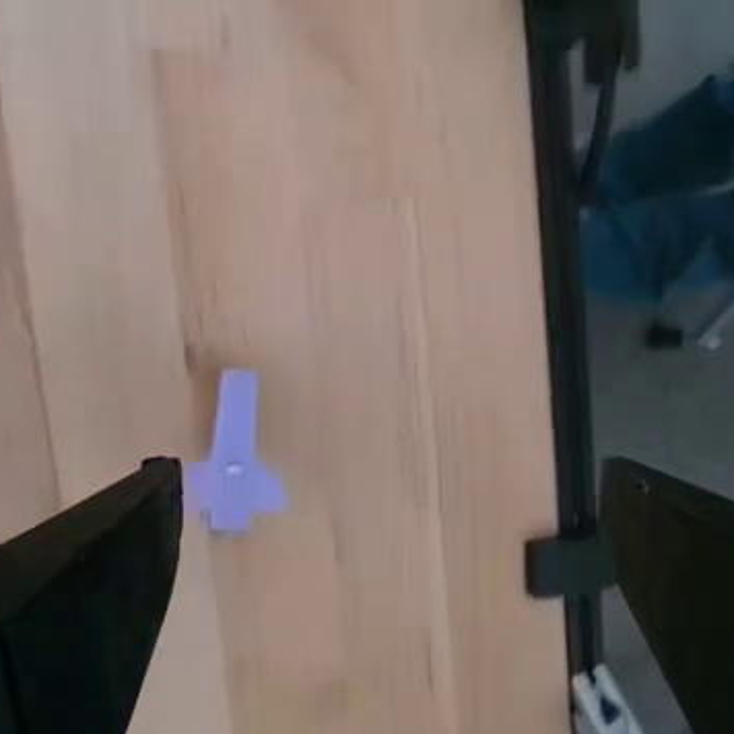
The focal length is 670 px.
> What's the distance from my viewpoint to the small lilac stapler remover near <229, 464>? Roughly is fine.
Approximately 0.21 meters
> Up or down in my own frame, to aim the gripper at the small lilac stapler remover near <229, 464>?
Down
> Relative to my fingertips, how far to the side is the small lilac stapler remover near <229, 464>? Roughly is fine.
0.04 meters to the left
